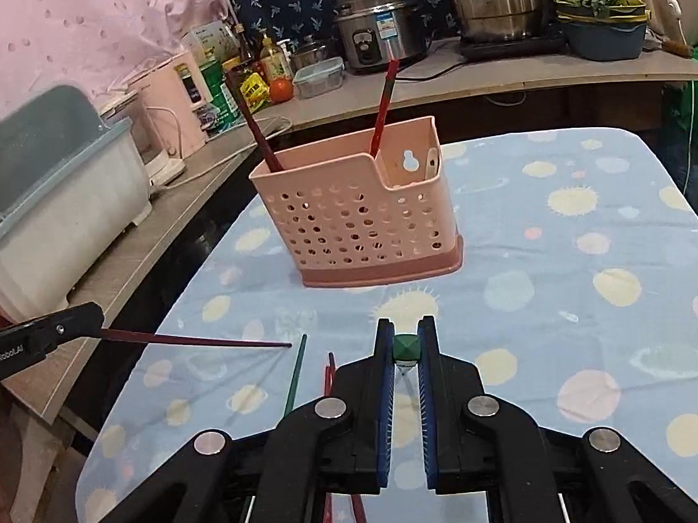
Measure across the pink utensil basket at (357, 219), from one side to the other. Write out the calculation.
Actual size ≈ 15.9 cm
Edge pixels: (339, 136), (373, 284)
Size in pixels = √((373 − 339)² + (284 − 136)²) = 152 px
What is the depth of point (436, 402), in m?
0.078
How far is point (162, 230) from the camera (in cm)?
53.7
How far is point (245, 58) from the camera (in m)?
1.170
